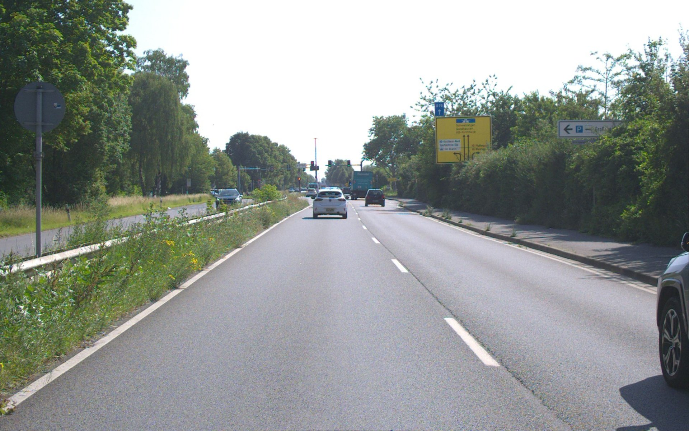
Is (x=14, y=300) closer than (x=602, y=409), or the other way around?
(x=602, y=409)

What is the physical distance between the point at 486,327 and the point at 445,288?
216 inches

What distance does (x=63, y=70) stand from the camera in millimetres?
54878

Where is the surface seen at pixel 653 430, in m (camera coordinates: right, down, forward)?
(2.07, 1.45, 8.17)

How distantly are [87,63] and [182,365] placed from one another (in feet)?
157

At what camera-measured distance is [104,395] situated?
30.2 ft

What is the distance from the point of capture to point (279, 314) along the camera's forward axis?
15242 mm

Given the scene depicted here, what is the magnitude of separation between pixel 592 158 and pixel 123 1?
27590mm

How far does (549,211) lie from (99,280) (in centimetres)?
3625

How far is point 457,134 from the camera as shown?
79.1m

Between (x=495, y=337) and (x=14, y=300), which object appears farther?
(x=495, y=337)

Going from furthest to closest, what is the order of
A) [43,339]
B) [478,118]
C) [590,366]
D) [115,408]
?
[478,118], [590,366], [43,339], [115,408]

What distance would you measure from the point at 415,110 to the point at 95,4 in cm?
2465

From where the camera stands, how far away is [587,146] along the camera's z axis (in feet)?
143

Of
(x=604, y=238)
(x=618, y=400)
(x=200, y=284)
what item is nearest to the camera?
(x=618, y=400)

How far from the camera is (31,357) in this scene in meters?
9.82

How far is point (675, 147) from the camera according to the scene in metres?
29.8

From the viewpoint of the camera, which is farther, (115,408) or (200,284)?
(200,284)

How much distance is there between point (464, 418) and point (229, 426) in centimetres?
163

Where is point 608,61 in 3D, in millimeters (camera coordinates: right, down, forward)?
(9193, -5127, 42473)

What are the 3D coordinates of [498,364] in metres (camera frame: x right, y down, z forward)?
(1.41, 1.37, 11.10)

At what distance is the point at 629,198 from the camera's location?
114 feet

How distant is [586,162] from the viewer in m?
41.3
